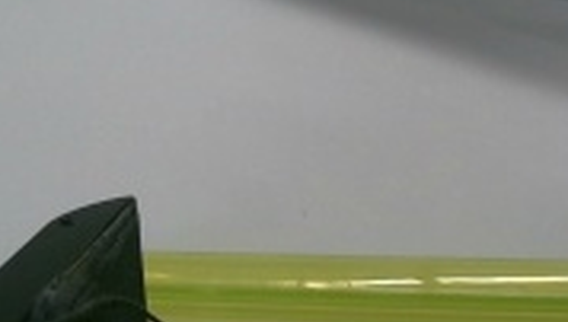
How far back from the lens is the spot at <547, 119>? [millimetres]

around 193 millimetres

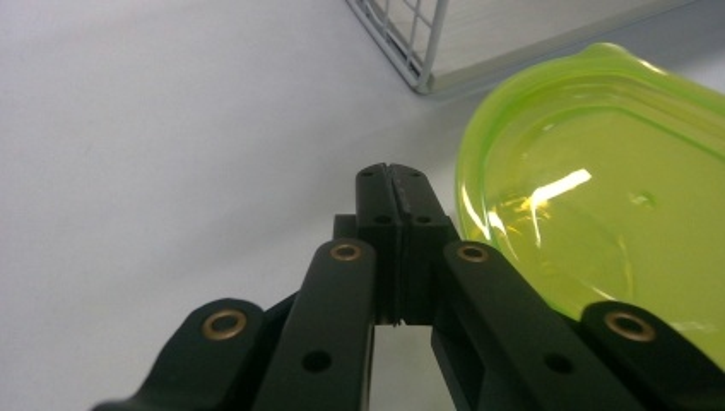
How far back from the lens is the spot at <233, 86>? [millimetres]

around 194 millimetres

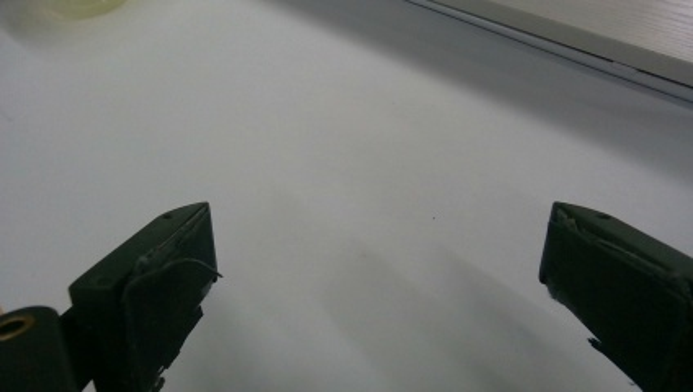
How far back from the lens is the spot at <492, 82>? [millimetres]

around 171 millimetres

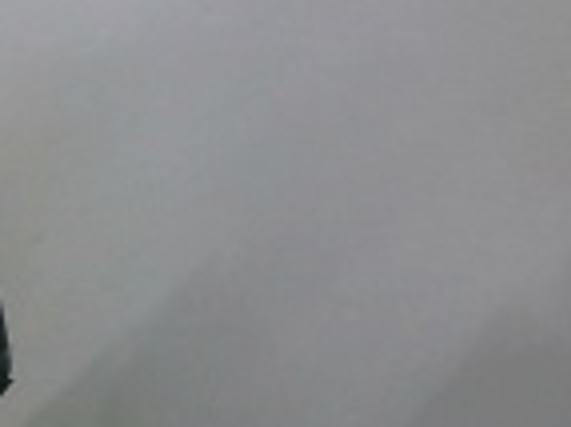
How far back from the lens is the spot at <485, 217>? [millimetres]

around 130 millimetres

